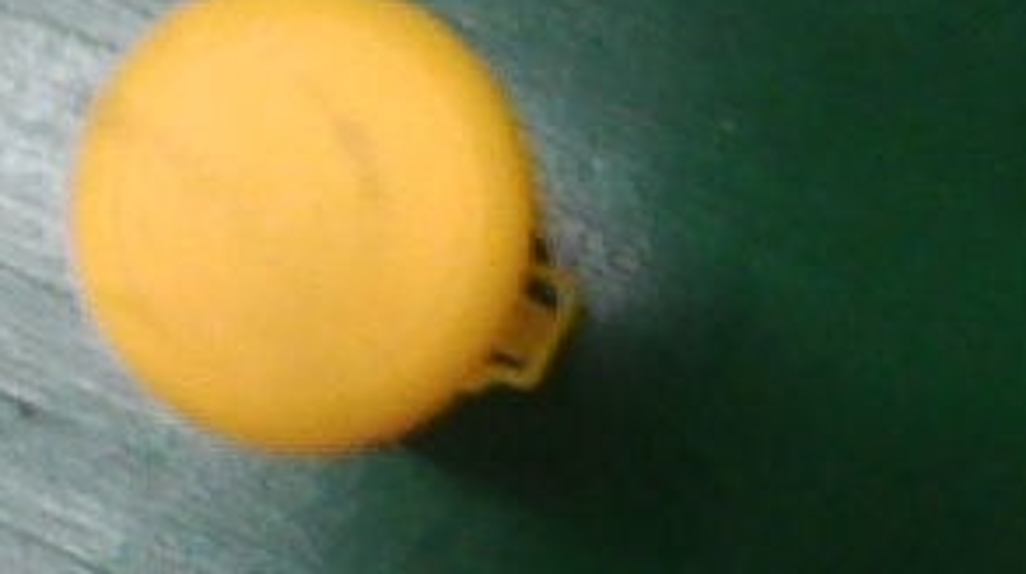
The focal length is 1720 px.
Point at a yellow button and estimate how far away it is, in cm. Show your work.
Location: (313, 260)
Opposite edges: (82, 282), (523, 142)
Apparent size = √((523 - 82)² + (282 - 142)²) = 463 px
True size ≈ 2.9 cm
Depth = focal length · true size / apparent size = 1720 · 2.9 / 463 = 10.8 cm
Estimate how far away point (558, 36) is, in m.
0.21
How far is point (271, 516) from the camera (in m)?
0.21
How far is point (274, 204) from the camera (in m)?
0.10
